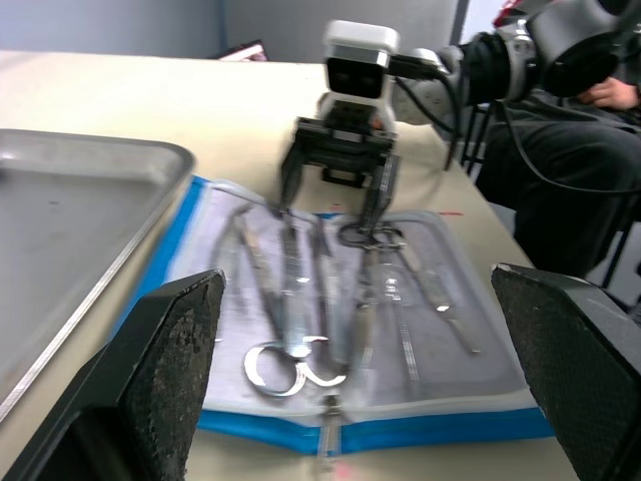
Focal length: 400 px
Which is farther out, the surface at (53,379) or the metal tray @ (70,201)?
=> The metal tray @ (70,201).
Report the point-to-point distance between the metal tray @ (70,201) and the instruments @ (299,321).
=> Approx. 8.5 inches.
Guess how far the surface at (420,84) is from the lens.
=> Approx. 12.7 inches.
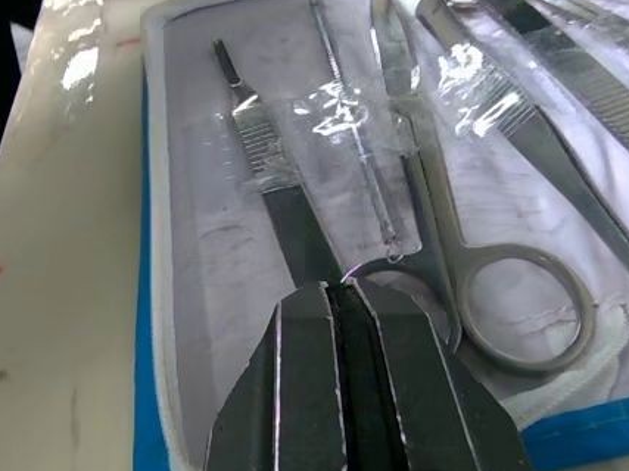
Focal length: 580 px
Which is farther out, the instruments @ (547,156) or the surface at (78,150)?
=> The surface at (78,150).
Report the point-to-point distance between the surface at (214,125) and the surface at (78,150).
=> Approx. 1.7 inches.
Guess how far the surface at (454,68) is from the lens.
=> Approx. 5.3 inches.
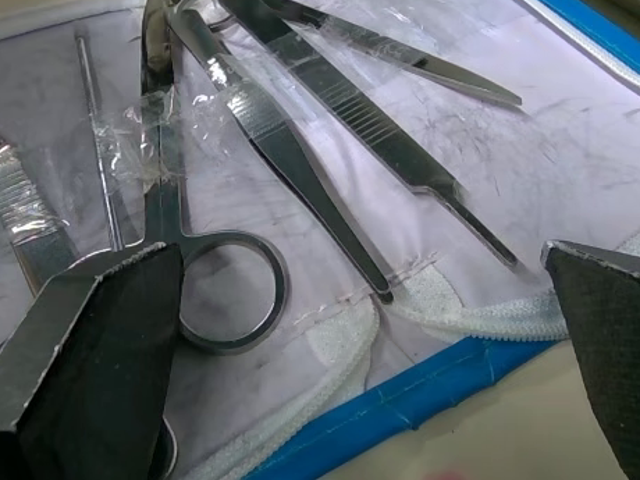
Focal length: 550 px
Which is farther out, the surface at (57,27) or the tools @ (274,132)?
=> The surface at (57,27).
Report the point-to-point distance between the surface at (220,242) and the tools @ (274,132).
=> Approx. 1.3 inches.
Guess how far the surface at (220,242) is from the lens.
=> Approx. 4.4 inches.
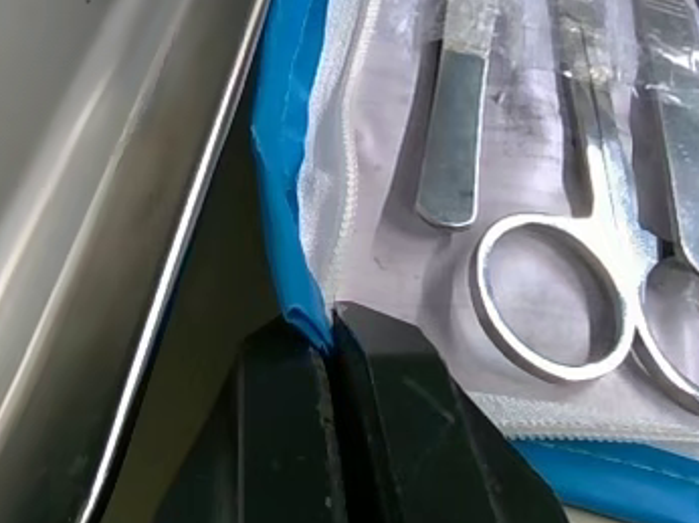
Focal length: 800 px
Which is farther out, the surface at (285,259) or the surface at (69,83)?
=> The surface at (69,83).
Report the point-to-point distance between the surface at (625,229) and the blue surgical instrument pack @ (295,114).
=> Approx. 2.4 inches.
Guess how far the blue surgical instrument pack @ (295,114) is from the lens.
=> Approx. 4.0 inches.
